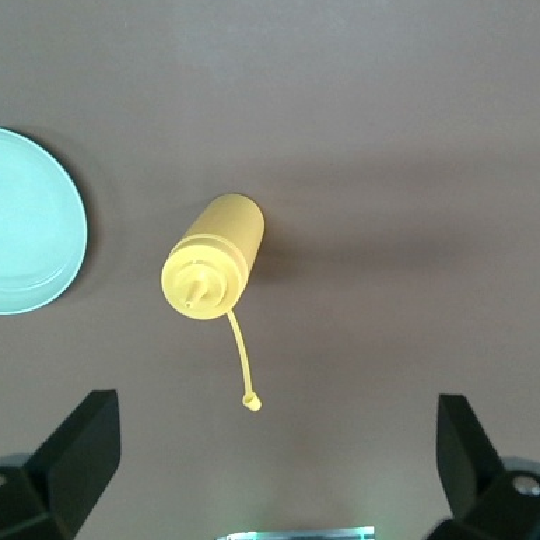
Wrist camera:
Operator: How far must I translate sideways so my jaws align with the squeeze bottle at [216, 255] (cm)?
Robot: Left: 6 cm.
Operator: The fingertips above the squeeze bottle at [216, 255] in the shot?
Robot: No.
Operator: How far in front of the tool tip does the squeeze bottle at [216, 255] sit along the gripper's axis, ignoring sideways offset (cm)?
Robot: Roughly 24 cm.
